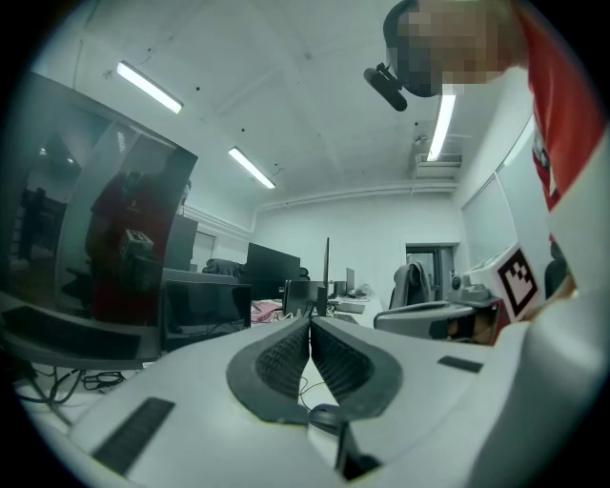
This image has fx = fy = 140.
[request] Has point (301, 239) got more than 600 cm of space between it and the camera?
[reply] No.
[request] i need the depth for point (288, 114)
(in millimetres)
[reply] 1851 mm.
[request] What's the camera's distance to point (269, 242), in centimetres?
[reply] 345.4 cm.
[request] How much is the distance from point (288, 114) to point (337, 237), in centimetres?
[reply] 239.4 cm.
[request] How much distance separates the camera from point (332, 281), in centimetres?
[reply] 200.6 cm.
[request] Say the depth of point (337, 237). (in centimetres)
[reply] 286.9 cm.
